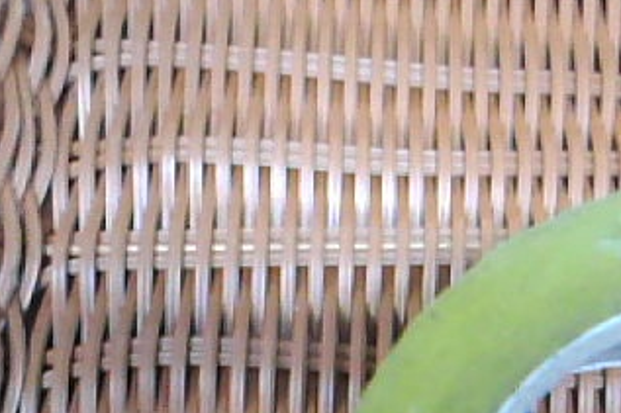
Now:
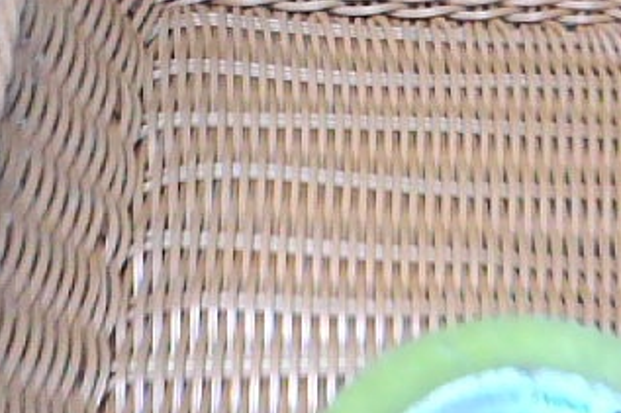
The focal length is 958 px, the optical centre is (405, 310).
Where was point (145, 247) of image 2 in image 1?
[95, 65]
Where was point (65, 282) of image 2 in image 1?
out of view
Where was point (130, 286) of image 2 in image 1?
[72, 126]
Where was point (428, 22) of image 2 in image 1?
out of view
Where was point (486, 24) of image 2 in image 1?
out of view
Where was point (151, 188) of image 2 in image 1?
out of view
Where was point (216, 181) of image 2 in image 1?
out of view
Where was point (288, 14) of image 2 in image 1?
out of view
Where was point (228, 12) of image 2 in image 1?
out of view
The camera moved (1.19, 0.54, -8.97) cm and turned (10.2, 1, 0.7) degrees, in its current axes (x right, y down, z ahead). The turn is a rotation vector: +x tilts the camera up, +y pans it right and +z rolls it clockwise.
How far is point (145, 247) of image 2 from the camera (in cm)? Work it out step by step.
In image 1: (95, 65)
Lens distortion: small
With the camera's turn undone = (95, 65) rotated by (-10.2, -1, -0.7) degrees = (84, 243)
Parallax in x = 84 - 145 = -61 px
Pixels from centre = 84 - 405 = -321 px
Depth = (focal length · move right - pixels from centre · move ahead) / parallax = (958 · 1.19 - (-321) · (-8.97)) / (-61) = (1140.02 - 2879.37) / (-61) = -1739.35 / (-61) = 28.5 cm
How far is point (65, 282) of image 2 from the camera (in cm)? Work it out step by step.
In image 1: out of view, so can't triangulate
Estimated depth ≈ 25.2 cm
